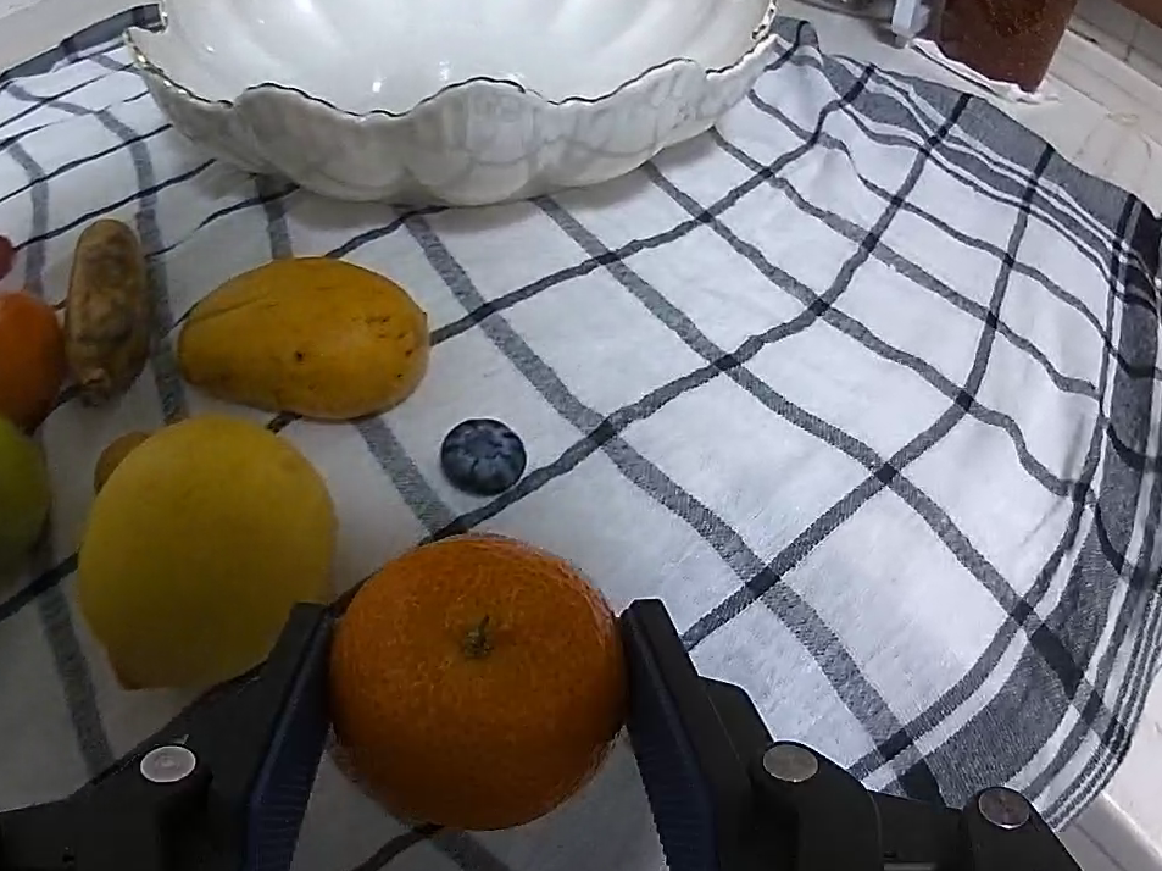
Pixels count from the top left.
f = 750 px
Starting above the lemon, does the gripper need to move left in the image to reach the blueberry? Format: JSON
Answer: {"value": "no"}
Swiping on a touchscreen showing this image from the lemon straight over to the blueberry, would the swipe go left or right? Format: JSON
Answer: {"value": "right"}
